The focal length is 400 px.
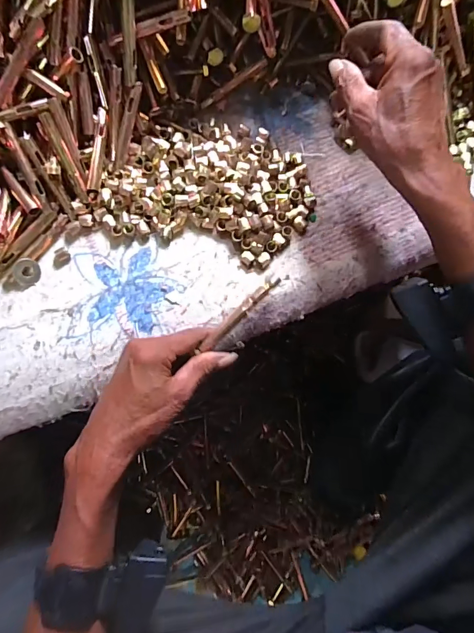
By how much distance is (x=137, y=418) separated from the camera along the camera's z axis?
31.2 centimetres

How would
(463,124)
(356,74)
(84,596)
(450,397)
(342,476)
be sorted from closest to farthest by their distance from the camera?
(84,596) → (356,74) → (450,397) → (463,124) → (342,476)

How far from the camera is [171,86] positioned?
0.428 meters

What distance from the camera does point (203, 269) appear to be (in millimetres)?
413

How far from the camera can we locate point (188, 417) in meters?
0.729

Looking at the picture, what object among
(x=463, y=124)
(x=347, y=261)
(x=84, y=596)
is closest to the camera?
(x=84, y=596)

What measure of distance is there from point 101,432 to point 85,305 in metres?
0.137

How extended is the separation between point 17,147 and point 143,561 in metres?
0.380

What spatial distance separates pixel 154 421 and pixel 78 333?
0.130 m

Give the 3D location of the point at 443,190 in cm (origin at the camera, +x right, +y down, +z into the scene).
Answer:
(15.9, -9.7, 30.8)

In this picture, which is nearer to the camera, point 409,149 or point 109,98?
point 409,149

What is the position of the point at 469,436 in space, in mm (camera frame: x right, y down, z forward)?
(210, 109, 363)

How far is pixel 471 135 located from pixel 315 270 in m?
0.251

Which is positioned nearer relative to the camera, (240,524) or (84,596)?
(84,596)

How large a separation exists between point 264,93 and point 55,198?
0.866ft

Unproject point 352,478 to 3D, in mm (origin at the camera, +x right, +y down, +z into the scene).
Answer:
(222, 313, 771)

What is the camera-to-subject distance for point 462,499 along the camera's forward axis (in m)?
0.363

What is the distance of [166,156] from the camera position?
0.418 meters

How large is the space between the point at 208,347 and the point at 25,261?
0.650 feet

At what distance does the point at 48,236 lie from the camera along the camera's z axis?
39.8cm

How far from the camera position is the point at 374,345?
0.815 meters

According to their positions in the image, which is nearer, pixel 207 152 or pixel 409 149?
pixel 409 149

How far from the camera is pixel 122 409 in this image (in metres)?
0.313
